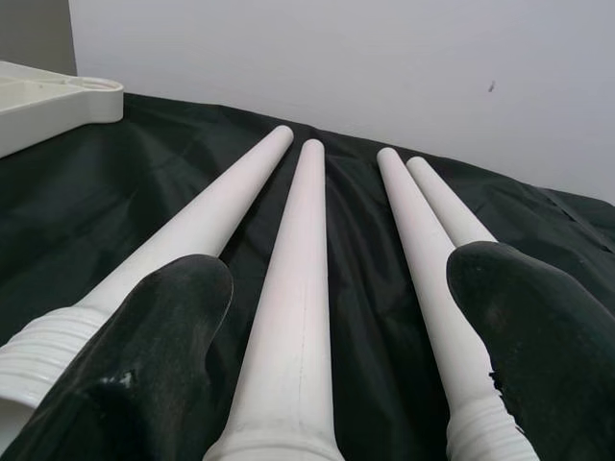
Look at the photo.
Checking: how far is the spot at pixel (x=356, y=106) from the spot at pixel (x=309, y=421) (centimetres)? 49cm or so.
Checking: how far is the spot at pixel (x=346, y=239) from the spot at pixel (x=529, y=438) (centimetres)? 25cm or so.
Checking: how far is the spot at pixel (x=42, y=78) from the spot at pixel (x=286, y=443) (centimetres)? 51cm or so.
